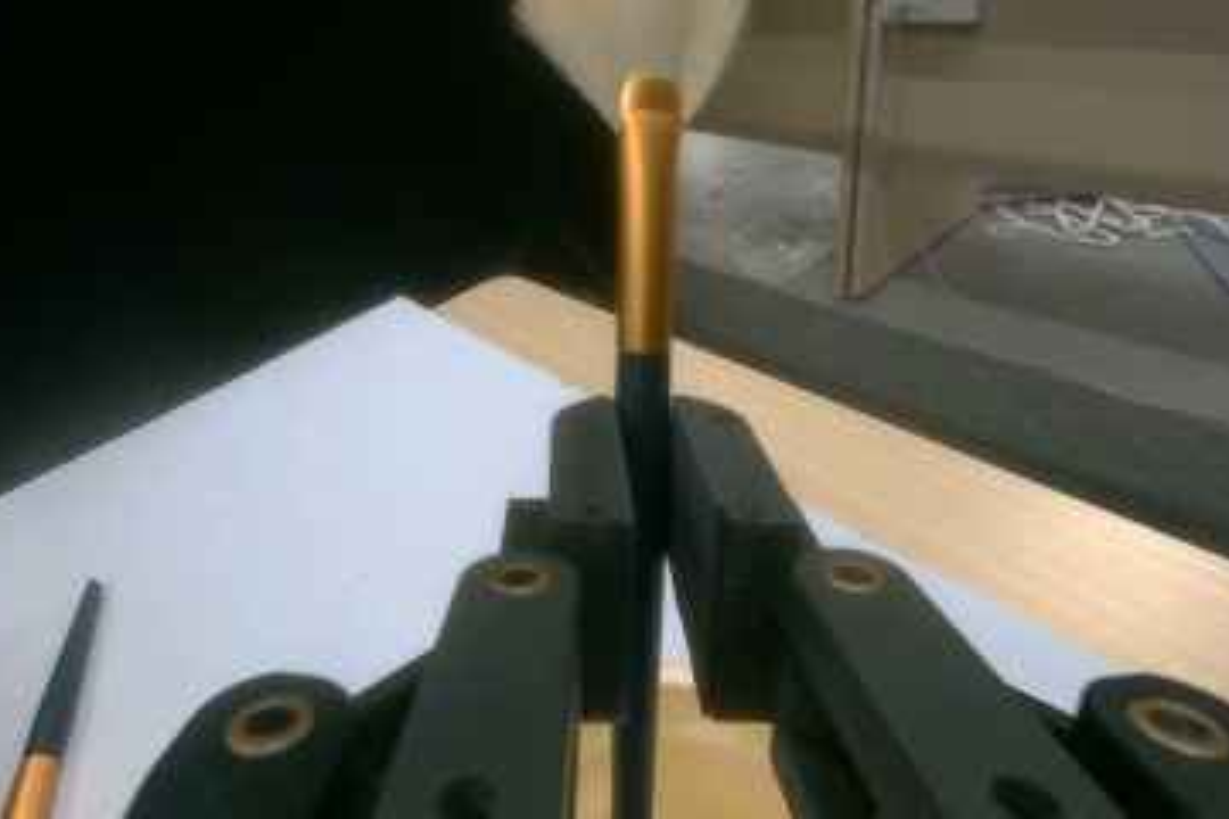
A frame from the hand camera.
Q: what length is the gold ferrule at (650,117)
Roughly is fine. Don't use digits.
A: Three centimetres.
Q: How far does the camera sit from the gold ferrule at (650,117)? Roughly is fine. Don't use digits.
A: Eight centimetres.
